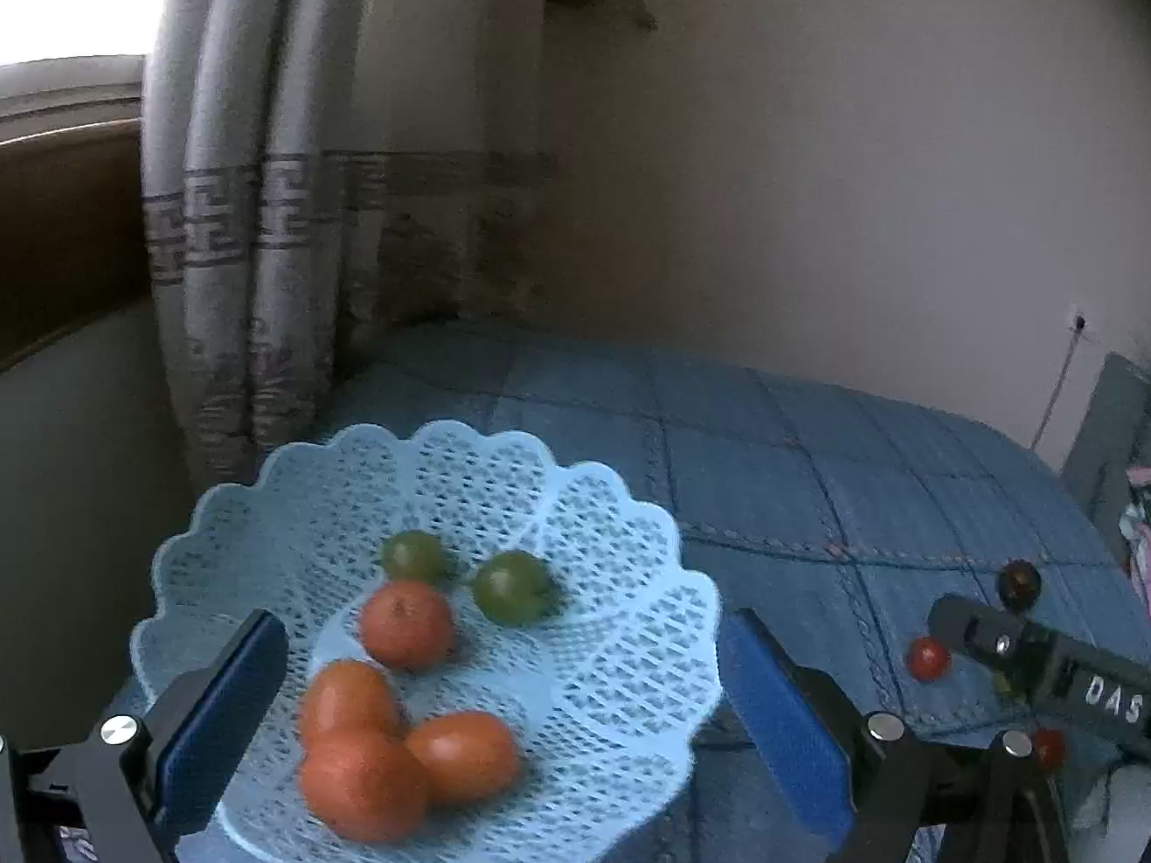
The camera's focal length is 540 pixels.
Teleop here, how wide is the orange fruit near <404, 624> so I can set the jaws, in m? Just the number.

0.037

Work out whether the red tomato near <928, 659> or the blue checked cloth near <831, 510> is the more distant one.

blue checked cloth

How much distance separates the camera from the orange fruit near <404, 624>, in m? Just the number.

0.196

